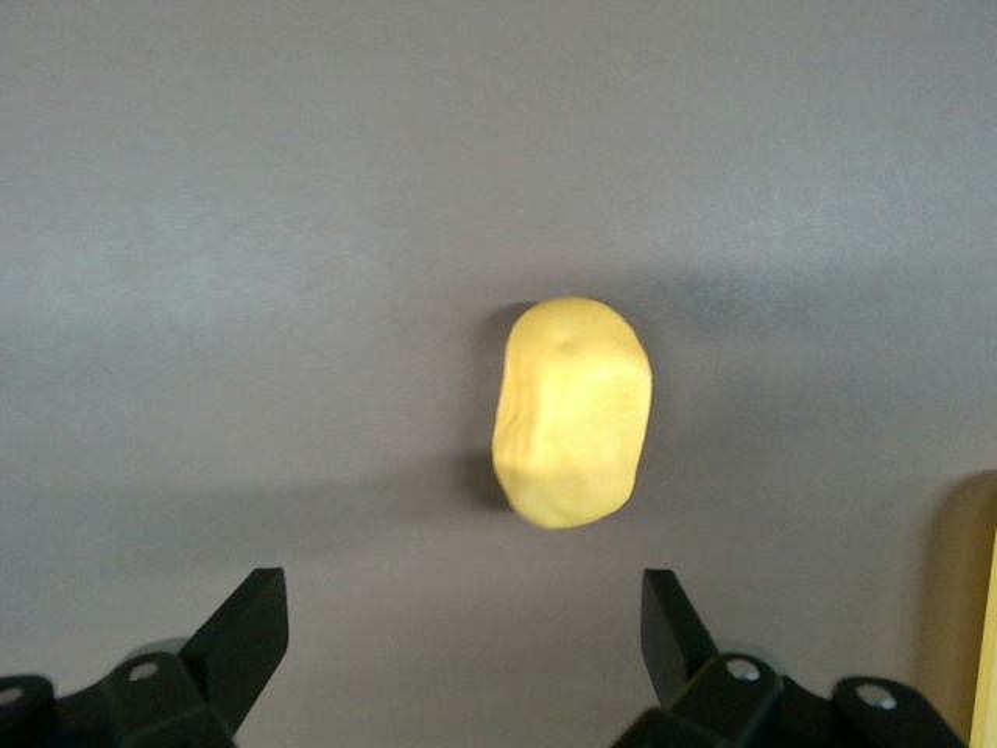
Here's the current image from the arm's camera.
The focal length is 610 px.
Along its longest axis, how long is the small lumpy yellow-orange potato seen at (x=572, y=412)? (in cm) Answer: 8.9cm
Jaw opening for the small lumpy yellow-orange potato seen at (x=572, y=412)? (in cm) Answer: 5.6cm
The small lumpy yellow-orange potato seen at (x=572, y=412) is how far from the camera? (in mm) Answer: 216mm
